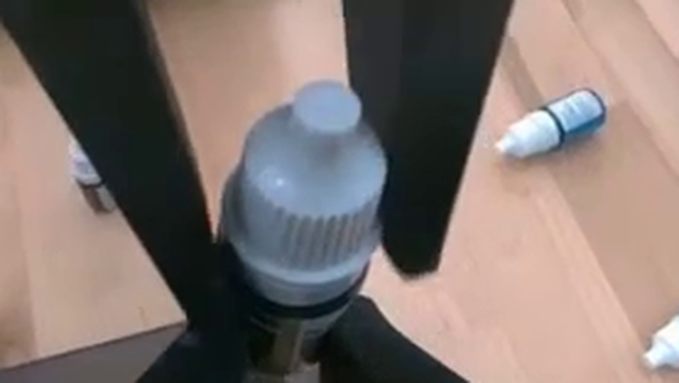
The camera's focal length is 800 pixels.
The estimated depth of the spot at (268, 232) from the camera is 84 mm.
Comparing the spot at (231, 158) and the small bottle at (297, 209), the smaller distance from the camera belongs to the small bottle at (297, 209).
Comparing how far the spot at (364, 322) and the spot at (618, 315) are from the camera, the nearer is the spot at (364, 322).
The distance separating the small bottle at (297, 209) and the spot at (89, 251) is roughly 290 mm.
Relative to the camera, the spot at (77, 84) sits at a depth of 72 mm.
